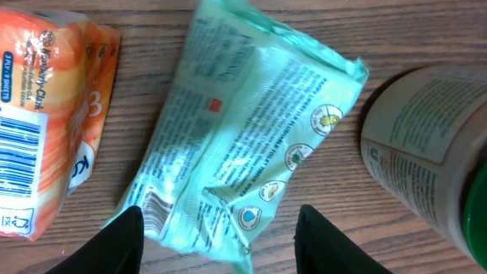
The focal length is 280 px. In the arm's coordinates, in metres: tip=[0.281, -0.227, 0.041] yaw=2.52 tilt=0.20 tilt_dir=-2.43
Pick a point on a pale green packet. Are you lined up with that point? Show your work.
Pale green packet: pixel (266, 88)
Spot straight below the gripper: (211, 208)
Error right in the image ≈ 0.018 m
Error up in the image ≈ 0.045 m
Image right, in the arm's axes = (cos(yaw), sin(yaw)) = (cos(2.52), sin(2.52)) = (-0.813, 0.582)
Image up, in the arm's axes = (-sin(yaw), cos(yaw)) = (-0.582, -0.813)
Move = error right × image right + error up × image up = 0.018 × (-0.813, 0.582) + 0.045 × (-0.582, -0.813) = (-0.041, -0.026) m
Goal = tip + move = (0.281, -0.227) + (-0.041, -0.026) = (0.240, -0.253) m
Length of the move = √((-0.041)² + (-0.026)²) = 0.049 m
Lined up (within 0.02 m)? 0.049 ≥ 0.02, so no
